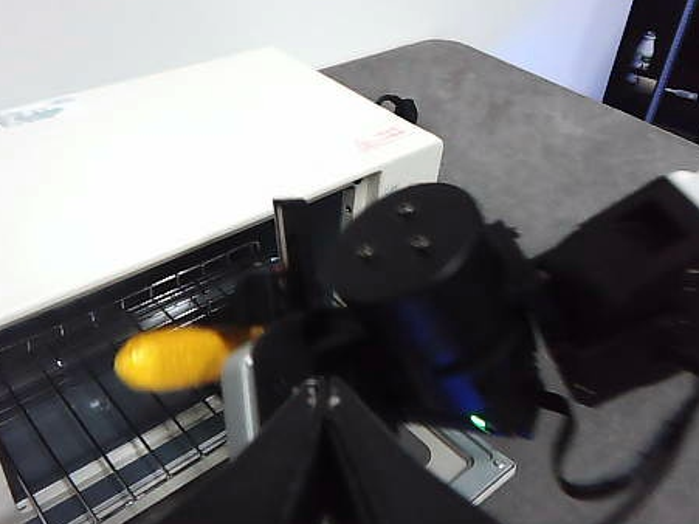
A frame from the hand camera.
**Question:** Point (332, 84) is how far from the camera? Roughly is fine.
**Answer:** Approximately 54 centimeters.

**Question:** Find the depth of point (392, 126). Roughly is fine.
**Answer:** About 49 centimeters from the camera.

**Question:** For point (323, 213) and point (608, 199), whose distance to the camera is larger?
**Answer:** Point (608, 199), by depth.

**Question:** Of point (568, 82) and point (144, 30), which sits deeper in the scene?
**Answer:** Point (568, 82), I'd say.

